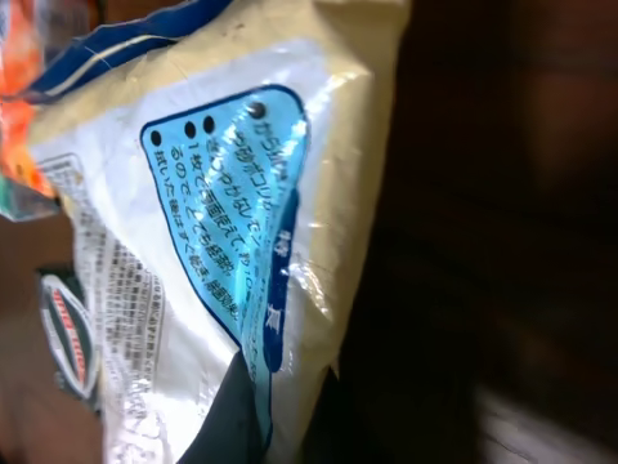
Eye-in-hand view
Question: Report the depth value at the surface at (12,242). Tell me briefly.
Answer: The z-distance from the camera to the surface at (12,242) is 27.0 centimetres.

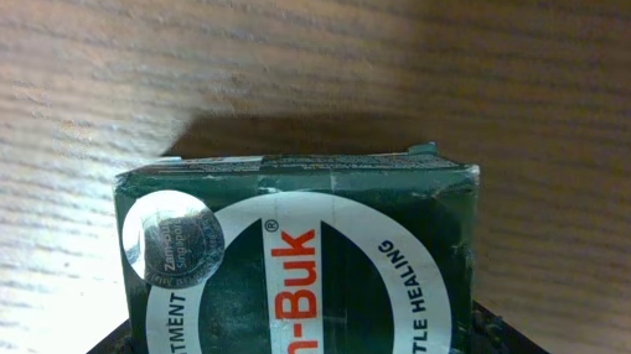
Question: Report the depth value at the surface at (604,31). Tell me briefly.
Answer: The z-distance from the camera to the surface at (604,31) is 9.0 centimetres.

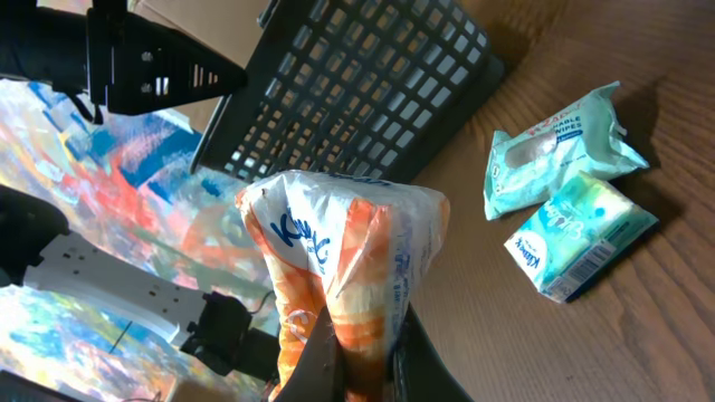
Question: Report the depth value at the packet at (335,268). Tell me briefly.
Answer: The z-distance from the camera to the packet at (335,268) is 7.4 centimetres.

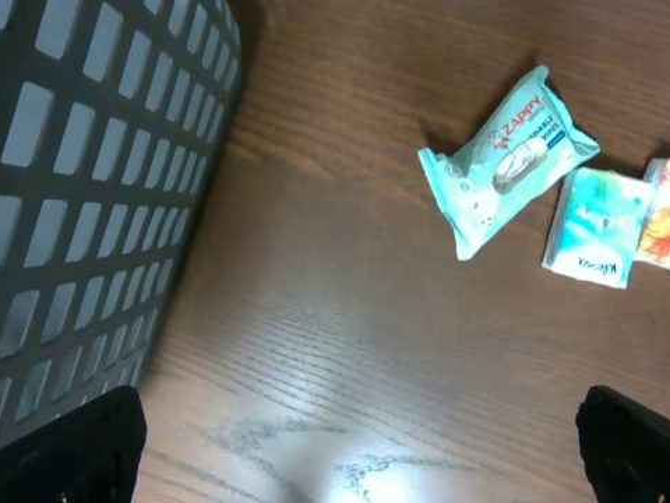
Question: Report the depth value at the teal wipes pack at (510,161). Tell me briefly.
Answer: The z-distance from the camera to the teal wipes pack at (510,161) is 29.1 centimetres.

